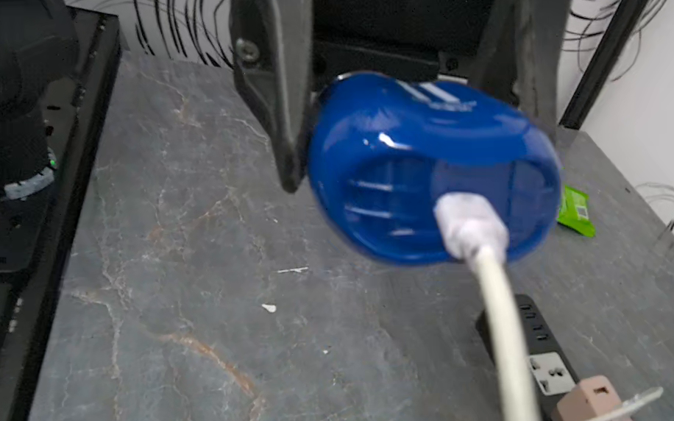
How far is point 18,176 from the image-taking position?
0.412 meters

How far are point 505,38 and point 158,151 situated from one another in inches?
16.54

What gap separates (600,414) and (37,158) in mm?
437

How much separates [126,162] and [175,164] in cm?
3.9

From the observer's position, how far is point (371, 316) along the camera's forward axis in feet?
1.345

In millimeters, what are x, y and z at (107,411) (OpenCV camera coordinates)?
(-132, 113, 319)

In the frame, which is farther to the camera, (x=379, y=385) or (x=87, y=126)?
(x=87, y=126)

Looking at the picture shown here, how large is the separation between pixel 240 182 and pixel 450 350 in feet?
0.827

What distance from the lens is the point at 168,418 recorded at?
0.321m

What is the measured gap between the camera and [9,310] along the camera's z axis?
1.184ft

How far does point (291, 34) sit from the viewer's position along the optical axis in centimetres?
12.0

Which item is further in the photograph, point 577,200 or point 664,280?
point 577,200

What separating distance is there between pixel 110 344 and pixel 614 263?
51.2 cm

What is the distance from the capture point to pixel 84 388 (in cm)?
32.8

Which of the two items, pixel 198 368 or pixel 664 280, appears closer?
pixel 198 368

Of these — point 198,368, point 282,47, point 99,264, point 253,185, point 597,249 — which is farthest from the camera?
point 597,249

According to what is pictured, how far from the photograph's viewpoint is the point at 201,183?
49.2 cm

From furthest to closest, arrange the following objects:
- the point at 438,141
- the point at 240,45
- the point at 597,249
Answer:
the point at 597,249, the point at 240,45, the point at 438,141

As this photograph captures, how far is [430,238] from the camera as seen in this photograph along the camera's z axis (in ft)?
0.308

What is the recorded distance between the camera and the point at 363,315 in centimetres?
41.0

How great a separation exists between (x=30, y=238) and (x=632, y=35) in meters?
0.847

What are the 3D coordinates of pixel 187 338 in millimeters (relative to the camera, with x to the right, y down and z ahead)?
(-100, 84, 366)

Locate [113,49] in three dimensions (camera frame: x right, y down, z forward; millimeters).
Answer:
(-248, -171, 648)
